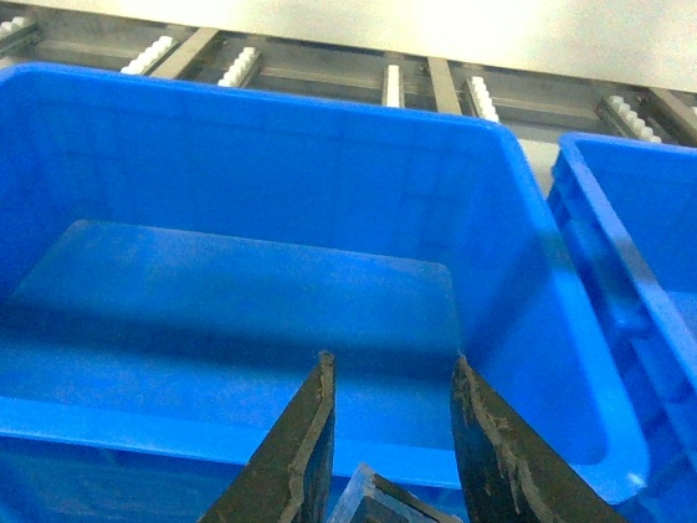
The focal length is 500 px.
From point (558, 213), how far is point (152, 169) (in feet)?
1.201

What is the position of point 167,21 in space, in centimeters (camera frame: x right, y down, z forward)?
(-35.8, -47.3, 99.4)

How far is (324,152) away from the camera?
0.448 m

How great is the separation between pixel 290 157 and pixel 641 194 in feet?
1.061

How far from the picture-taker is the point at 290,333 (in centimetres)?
44.2

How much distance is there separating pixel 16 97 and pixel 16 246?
12.5cm

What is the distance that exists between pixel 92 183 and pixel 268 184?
0.572 ft

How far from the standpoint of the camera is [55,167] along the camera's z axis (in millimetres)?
469

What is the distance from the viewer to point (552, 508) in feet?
0.212

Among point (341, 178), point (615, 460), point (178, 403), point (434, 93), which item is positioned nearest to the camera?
point (615, 460)

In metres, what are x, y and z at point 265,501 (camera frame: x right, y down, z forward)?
(-0.011, 0.032, 0.065)

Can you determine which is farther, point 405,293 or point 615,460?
point 405,293

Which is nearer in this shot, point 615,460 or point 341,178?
point 615,460

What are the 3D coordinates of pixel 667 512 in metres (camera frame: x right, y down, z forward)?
(0.164, 0.129, 0.256)

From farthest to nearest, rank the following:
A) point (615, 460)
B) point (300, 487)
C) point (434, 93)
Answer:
point (434, 93) → point (615, 460) → point (300, 487)

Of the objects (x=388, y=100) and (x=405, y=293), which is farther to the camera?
(x=388, y=100)

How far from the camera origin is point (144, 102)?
0.429m

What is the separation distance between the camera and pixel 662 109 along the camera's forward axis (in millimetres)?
951

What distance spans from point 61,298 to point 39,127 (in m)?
0.152

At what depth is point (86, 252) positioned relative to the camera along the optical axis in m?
0.483

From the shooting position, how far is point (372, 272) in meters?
0.504

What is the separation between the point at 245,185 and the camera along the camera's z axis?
477 millimetres
